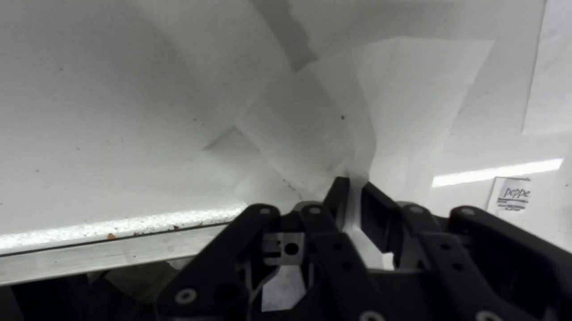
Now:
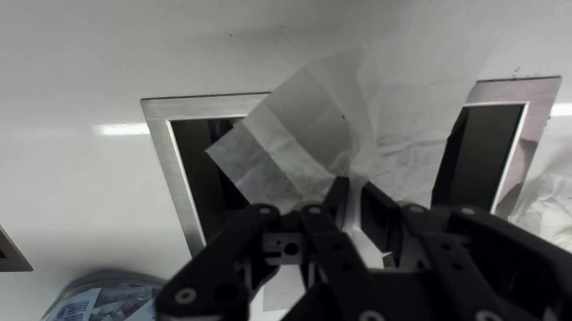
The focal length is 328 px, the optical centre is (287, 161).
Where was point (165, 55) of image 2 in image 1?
out of view
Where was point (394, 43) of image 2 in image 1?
[189, 180]
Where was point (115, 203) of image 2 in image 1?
out of view
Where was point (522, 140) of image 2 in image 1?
hidden
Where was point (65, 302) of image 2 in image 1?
out of view
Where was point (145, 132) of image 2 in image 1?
out of view
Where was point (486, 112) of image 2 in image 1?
hidden
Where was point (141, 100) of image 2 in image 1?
out of view
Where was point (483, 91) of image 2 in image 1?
hidden
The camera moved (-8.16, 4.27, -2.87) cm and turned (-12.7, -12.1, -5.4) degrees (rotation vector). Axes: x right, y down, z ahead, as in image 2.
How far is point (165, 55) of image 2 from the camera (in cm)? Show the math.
In image 1: out of view, so can't triangulate
Depth by eye ≈ 22.2 cm
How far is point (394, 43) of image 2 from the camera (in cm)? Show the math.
In image 1: (189, 180)
Lens distortion: small
Without the rotation = (189, 180) rotated by (12.7, 12.1, 5.4) degrees = (262, 101)
Disparity in x = 262 - 394 = -132 px
Pixels from centre = 262 - 287 = -25 px
Depth = (focal length · move right - pixels from centre · move ahead) / disparity = (328 · (-8.16) - (-25) · (-2.87)) / (-132) = (-2676.48 - 71.75) / (-132) = -2748.23 / (-132) = 20.8 cm
